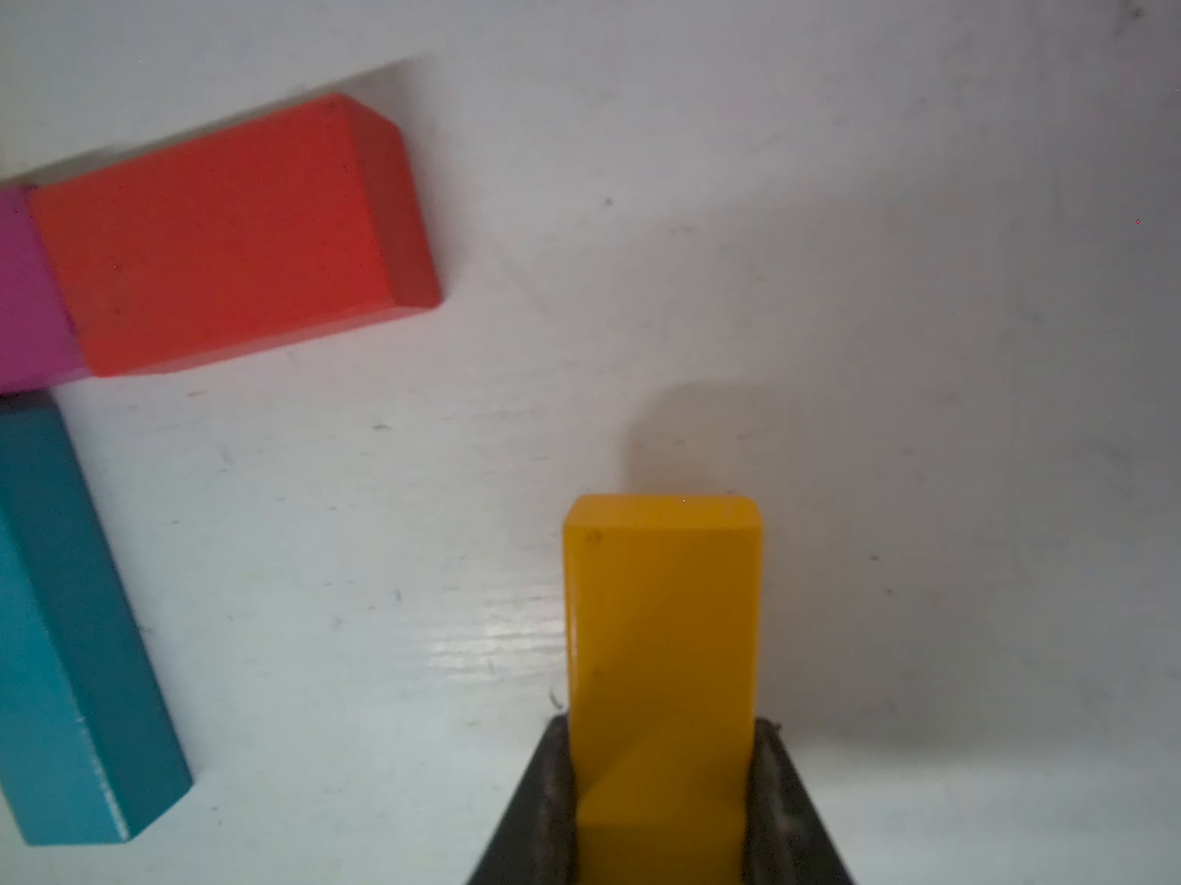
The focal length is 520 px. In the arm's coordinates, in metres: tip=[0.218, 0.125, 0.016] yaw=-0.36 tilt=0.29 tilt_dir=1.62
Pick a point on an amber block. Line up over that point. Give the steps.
Amber block: pixel (663, 634)
Spot straight below the gripper: (680, 752)
Gap right in the image ≈ -0.002 m
Gap up in the image ≈ 0.029 m
Image right, in the arm's axes = (cos(yaw), sin(yaw)) = (cos(-0.36), sin(-0.36)) = (0.936, -0.352)
Image up, in the arm's axes = (-sin(yaw), cos(yaw)) = (0.352, 0.936)
Move = gap right × image right + gap up × image up = -0.002 × (0.936, -0.352) + 0.029 × (0.352, 0.936) = (0.008, 0.028) m
New position = tip + move = (0.218, 0.125) + (0.008, 0.028) = (0.226, 0.153) m
Distance to move = √(0.008² + 0.028²) = 0.029 m
Lined up before moving (within 0.02 m)? 0.029 ≥ 0.02, so no
